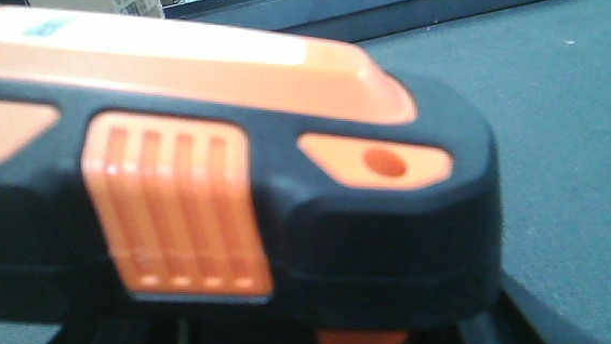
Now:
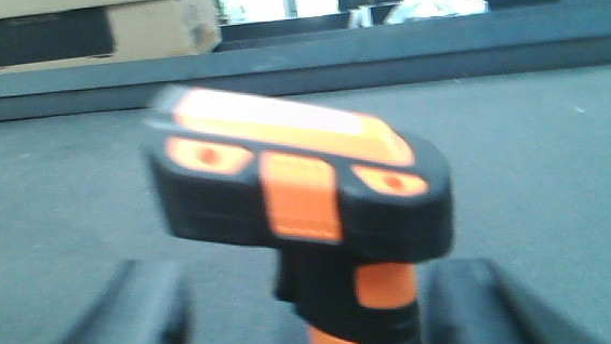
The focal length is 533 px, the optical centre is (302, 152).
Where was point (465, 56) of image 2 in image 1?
[434, 0]
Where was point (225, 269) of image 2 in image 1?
hidden
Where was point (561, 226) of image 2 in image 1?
[576, 178]
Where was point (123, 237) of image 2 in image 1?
hidden
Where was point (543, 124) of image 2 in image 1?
[531, 63]
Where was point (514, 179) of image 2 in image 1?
[508, 128]
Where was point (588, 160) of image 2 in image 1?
[591, 96]
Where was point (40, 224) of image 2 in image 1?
out of view
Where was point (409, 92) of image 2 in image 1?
[376, 47]
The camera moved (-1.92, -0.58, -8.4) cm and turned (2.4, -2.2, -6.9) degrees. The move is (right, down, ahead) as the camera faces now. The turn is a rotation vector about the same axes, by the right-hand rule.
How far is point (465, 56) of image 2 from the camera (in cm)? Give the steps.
Match in image 1: (434, 0)
Lens distortion: small
Without the rotation = (434, 0) rotated by (-2.4, 2.2, 6.9) degrees = (470, 40)
Parallax in y = 40 - 56 = -16 px
Pixels from centre = 40 - 152 = -112 px
Depth = (focal length * move down - pixels from centre * move ahead) / parallax = (533 * (-0.58) - (-112) * (-8.4)) / (-16) = (-309.14 - 940.8) / (-16) = -1249.94 / (-16) = 78.1 cm
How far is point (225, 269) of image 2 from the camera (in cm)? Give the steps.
Match in image 1: hidden, so can't triangulate
Estimated depth ≈ 41.7 cm
